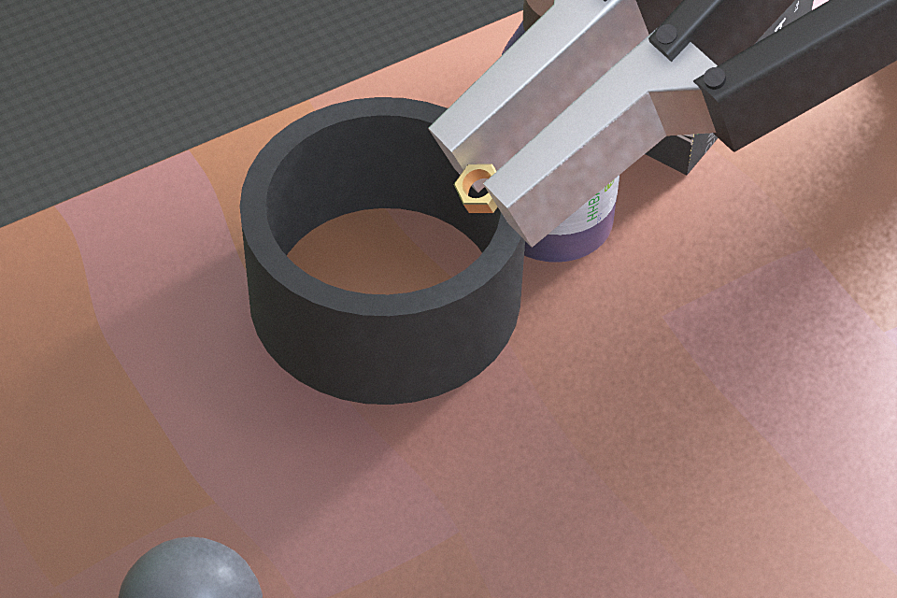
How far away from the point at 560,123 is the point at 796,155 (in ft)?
1.03

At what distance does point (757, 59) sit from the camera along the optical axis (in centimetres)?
42.0

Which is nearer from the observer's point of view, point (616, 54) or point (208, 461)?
point (616, 54)

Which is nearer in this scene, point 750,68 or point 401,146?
point 750,68

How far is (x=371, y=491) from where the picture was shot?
0.64m

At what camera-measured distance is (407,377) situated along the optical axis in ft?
2.12

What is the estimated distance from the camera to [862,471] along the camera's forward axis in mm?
644

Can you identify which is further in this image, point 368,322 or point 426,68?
point 426,68

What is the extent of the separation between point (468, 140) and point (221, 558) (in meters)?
0.19

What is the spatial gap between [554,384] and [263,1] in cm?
118.4

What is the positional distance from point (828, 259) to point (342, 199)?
170 millimetres

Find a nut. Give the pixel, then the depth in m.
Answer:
(467, 180), 0.443 m

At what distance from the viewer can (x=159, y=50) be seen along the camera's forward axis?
1753 millimetres

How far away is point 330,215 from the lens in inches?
27.68

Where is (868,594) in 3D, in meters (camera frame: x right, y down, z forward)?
(0.129, 0.091, 0.617)

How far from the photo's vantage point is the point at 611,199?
0.69 meters

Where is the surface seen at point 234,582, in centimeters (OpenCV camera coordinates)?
(-6.1, 8.1, 57.3)

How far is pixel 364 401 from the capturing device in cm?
65.6
